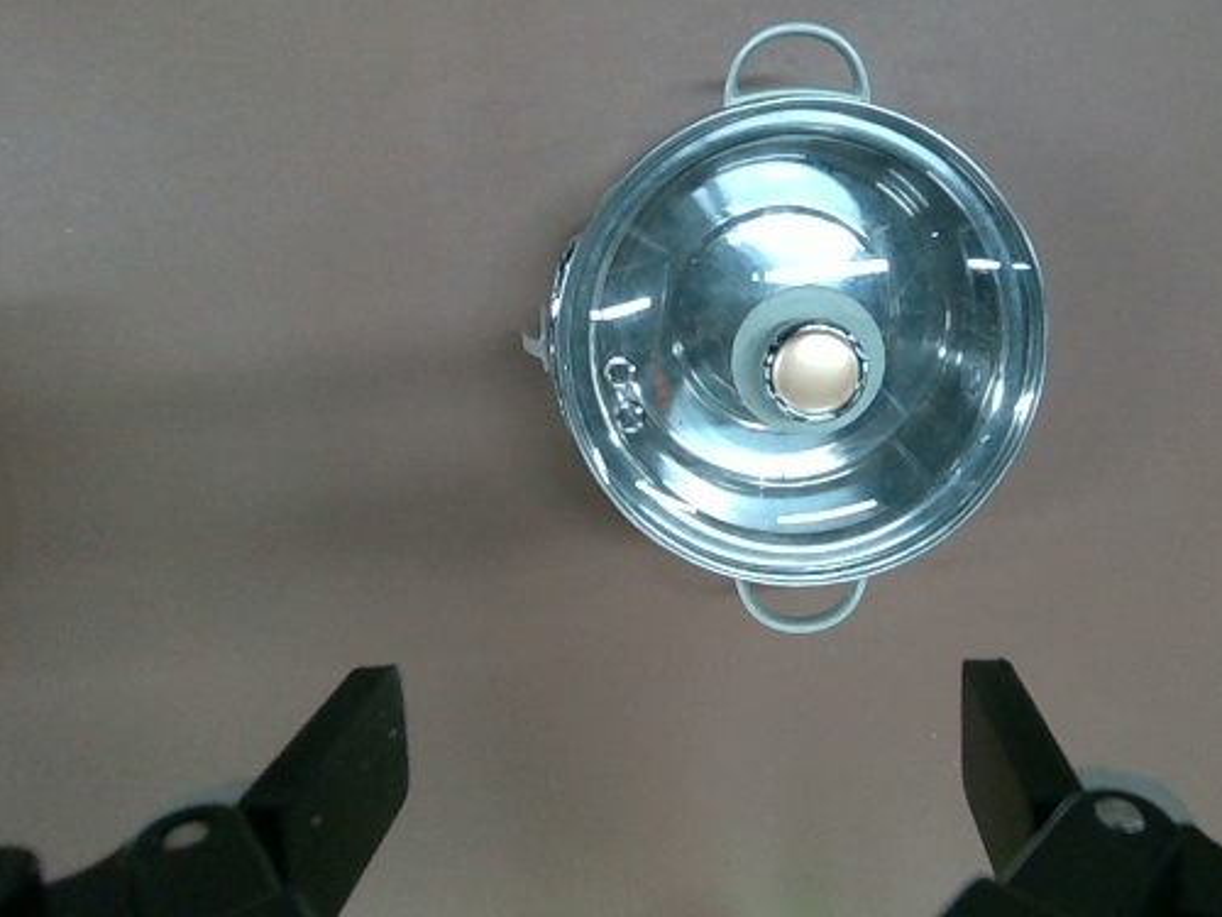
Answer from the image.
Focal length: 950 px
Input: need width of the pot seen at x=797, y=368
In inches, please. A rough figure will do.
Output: Roughly 10 in.
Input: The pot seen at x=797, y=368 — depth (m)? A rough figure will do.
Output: 0.41 m.
